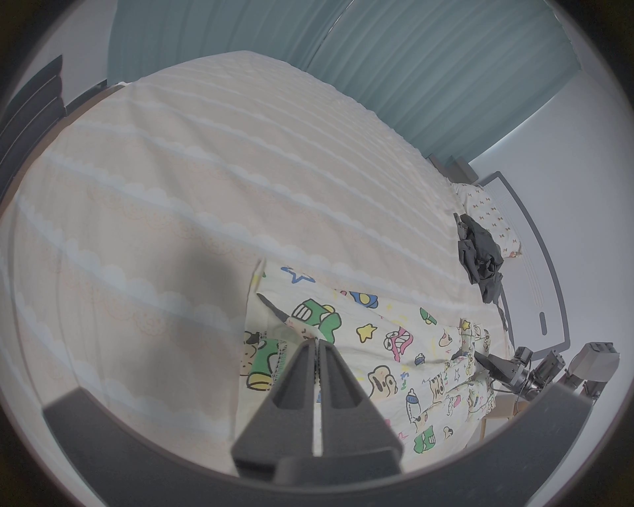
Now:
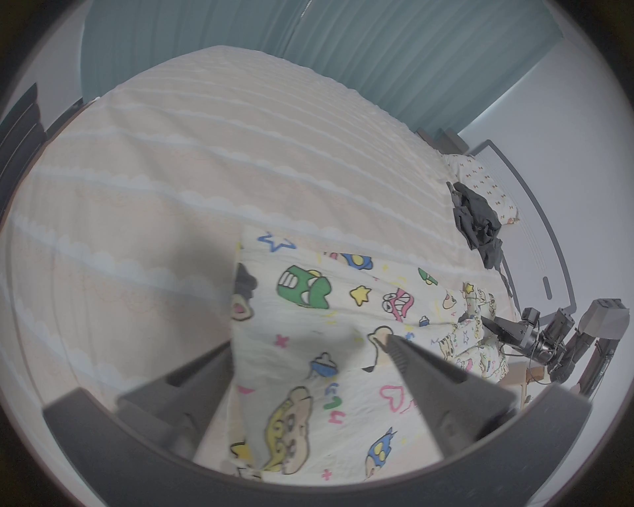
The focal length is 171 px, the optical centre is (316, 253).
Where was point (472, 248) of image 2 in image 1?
[472, 282]
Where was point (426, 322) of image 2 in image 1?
[422, 359]
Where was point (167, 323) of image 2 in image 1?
[178, 349]
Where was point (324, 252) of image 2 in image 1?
[334, 289]
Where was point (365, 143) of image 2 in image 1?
[380, 172]
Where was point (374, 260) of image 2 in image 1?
[380, 299]
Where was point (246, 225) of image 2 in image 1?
[262, 257]
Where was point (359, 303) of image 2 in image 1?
[362, 340]
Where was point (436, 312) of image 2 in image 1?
[432, 350]
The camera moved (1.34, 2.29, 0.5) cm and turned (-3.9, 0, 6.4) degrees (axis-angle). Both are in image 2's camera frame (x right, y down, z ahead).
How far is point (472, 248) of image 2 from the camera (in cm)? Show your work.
In image 1: (472, 282)
Lens distortion: too large to triangulate
Depth ~ 43.1 cm
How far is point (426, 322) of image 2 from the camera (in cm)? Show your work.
In image 1: (422, 359)
Lens distortion: too large to triangulate
Depth ~ 19.5 cm
